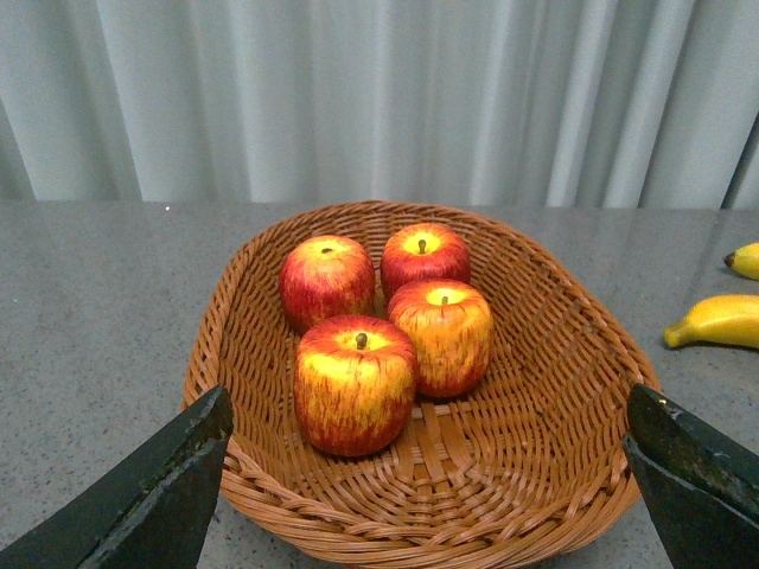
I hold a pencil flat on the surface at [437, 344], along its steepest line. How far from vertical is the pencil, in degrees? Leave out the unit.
21
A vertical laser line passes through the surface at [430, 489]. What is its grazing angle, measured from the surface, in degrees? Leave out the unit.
89
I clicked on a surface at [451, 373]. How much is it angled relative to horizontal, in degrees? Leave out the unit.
86
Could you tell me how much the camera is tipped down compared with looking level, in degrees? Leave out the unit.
29
